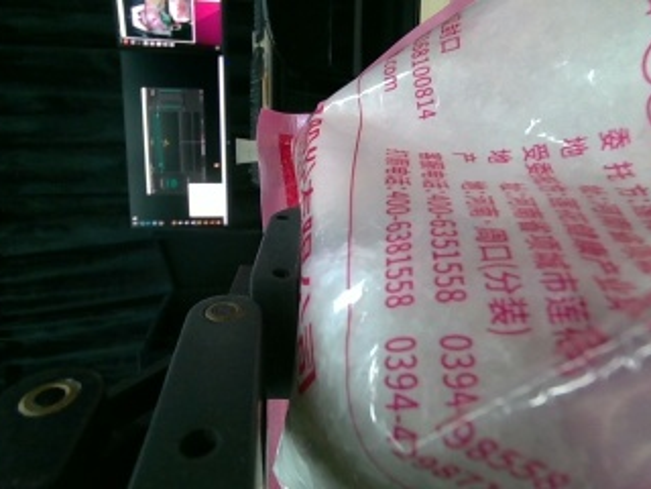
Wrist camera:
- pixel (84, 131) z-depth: 254.1 cm.
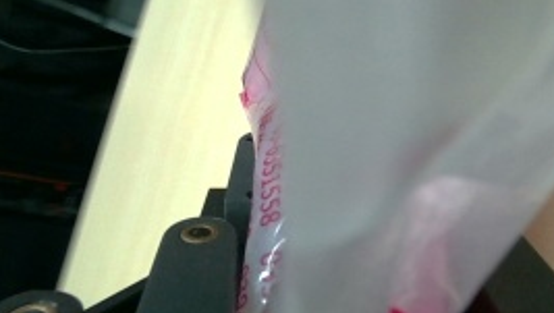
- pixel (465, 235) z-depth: 6.7 cm.
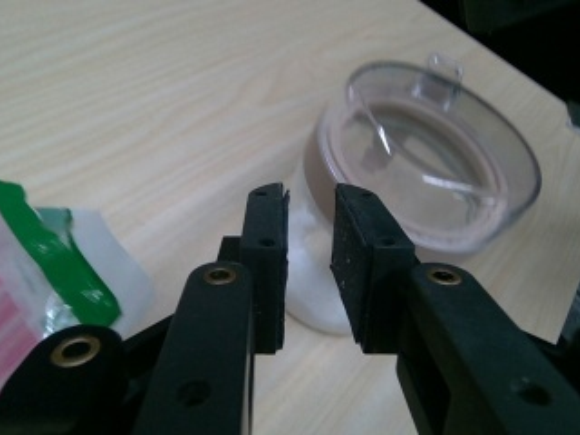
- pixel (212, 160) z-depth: 24.1 cm.
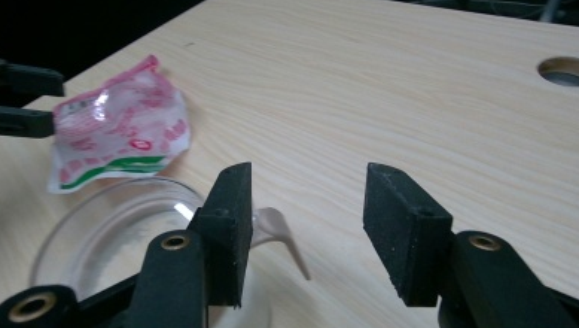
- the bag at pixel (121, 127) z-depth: 32.7 cm.
